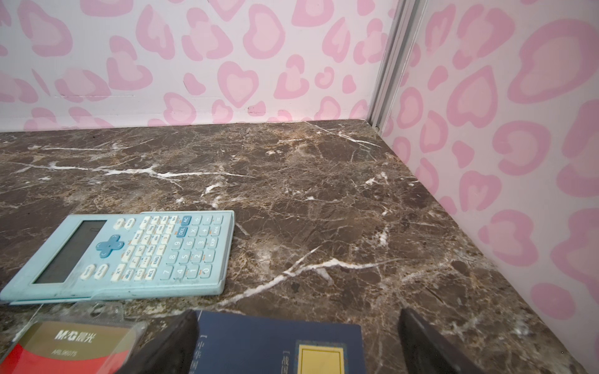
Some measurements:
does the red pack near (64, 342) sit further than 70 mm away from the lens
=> yes
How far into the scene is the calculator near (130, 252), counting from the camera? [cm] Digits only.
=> 18.9
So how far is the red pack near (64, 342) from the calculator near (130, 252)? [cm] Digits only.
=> 6.5
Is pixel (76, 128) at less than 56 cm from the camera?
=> yes
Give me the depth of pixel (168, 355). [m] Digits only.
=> 0.073
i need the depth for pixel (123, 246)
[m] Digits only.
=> 0.194
